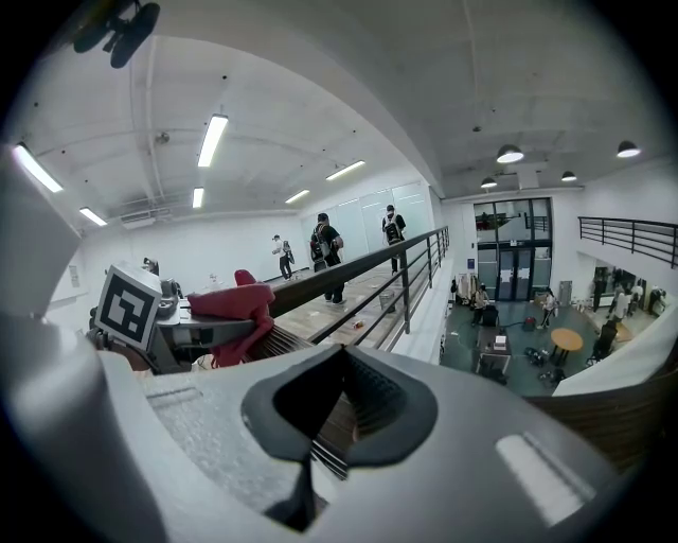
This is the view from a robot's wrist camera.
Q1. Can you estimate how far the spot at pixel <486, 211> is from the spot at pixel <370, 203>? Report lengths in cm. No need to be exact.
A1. 507 cm.

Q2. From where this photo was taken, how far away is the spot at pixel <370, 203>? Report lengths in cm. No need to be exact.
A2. 475 cm.

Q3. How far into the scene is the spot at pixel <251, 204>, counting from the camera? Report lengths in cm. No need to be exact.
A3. 510 cm.

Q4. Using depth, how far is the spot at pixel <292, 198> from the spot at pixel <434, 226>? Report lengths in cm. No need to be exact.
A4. 458 cm.

